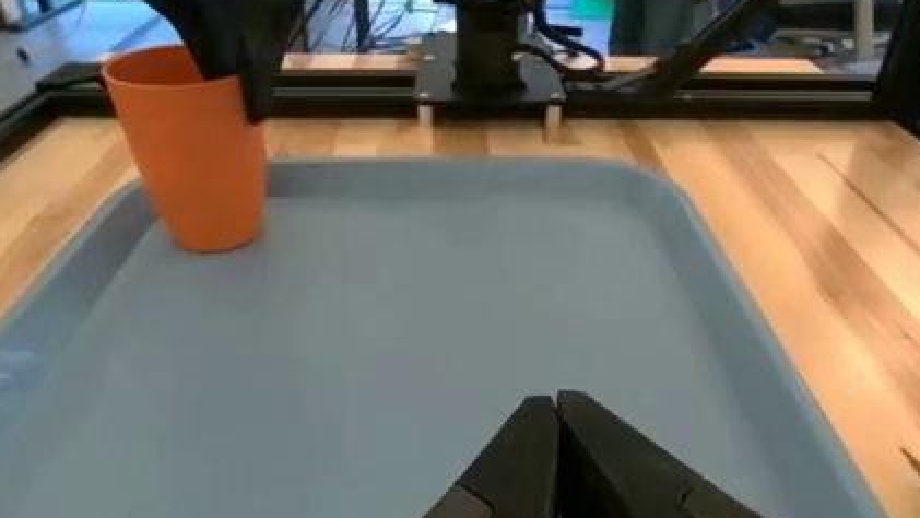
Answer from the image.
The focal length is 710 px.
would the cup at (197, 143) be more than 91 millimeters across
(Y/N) N
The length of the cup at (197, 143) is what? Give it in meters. around 0.117 meters
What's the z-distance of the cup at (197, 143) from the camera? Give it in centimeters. around 36.6 centimeters
